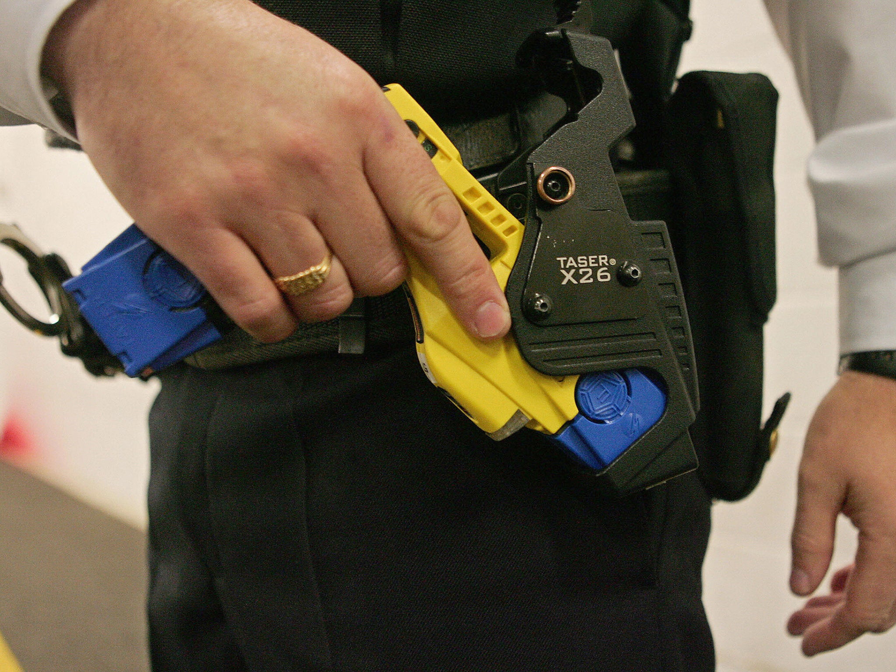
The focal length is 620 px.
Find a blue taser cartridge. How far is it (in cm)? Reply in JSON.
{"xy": [143, 304], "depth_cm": 21.8}
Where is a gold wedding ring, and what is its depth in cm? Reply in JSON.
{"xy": [305, 278], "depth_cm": 19.8}
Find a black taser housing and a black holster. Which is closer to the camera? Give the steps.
Black taser housing: at (617, 247), depth ≈ 24.0 cm
Black holster: at (725, 262), depth ≈ 30.8 cm
Depths: 24.0 < 30.8
Closer: black taser housing
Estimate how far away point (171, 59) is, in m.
0.178
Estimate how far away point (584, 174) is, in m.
0.236
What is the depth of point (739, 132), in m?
0.298
